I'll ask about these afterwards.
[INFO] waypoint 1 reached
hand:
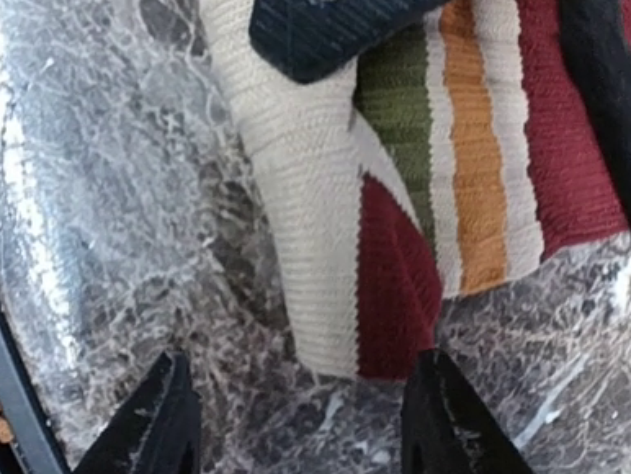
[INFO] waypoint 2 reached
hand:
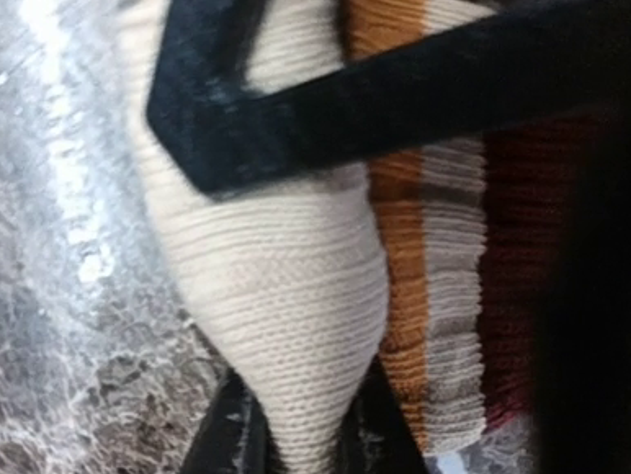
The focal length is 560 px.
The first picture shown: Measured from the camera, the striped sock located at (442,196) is 13 centimetres away.
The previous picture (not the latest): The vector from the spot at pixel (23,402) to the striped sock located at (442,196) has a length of 11 centimetres.
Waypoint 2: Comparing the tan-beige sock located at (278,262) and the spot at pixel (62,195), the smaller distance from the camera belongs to the tan-beige sock located at (278,262).
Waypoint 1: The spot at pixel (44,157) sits 12 centimetres from the camera.
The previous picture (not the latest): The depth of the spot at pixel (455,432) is 6 centimetres.
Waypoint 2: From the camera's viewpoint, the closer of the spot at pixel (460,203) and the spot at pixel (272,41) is the spot at pixel (272,41).
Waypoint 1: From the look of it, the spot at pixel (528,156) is 13 centimetres from the camera.
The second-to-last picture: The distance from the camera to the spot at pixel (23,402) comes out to 12 centimetres.
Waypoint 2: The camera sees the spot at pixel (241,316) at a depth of 7 centimetres.
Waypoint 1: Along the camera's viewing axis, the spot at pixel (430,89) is 12 centimetres out.
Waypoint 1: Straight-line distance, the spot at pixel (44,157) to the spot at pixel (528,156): 12 centimetres.
